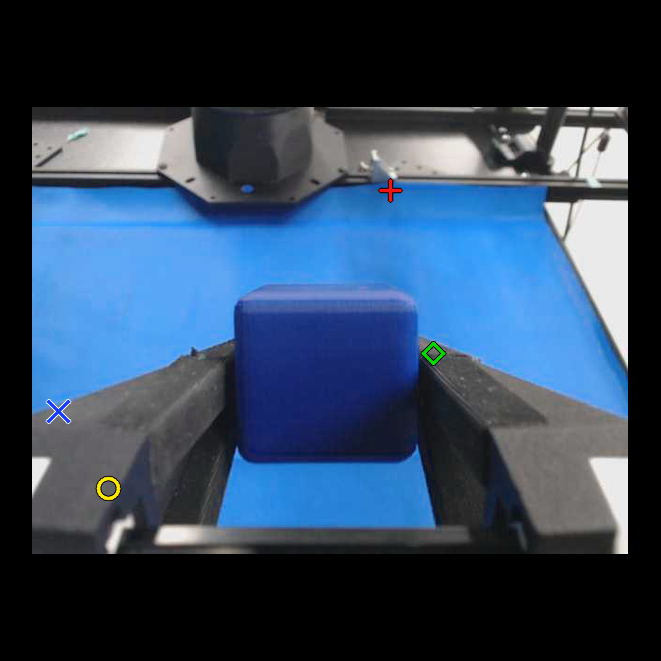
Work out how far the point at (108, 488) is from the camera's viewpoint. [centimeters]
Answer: 9.0
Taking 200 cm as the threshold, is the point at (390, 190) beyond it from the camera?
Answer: no
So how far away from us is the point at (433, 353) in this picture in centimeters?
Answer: 14.2
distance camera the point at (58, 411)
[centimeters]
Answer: 10.1
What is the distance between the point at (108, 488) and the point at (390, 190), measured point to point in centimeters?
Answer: 58.1
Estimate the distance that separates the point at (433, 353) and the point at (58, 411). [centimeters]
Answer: 8.3
